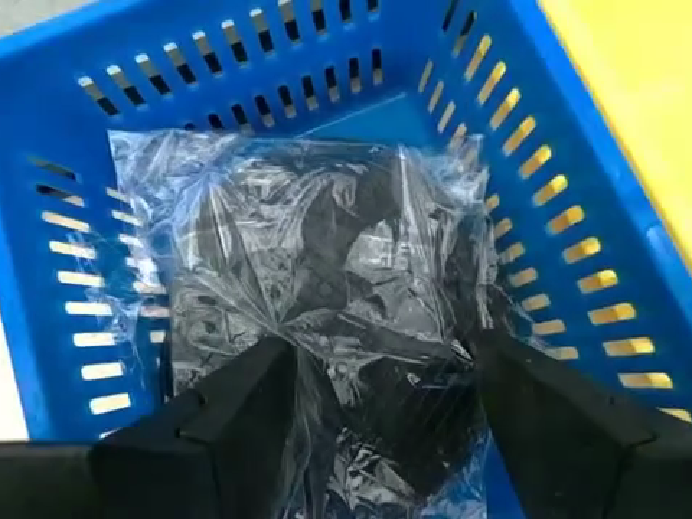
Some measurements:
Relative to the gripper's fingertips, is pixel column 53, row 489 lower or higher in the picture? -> In the picture, pixel column 53, row 489 appears lower than the gripper's fingertips.
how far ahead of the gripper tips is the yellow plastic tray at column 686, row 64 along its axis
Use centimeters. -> Approximately 5.9 cm.
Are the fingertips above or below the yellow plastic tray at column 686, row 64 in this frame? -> The fingertips appear below the yellow plastic tray at column 686, row 64 in the frame.
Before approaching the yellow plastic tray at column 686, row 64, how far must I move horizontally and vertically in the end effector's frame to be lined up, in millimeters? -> Go 97 mm right and 65 mm up.
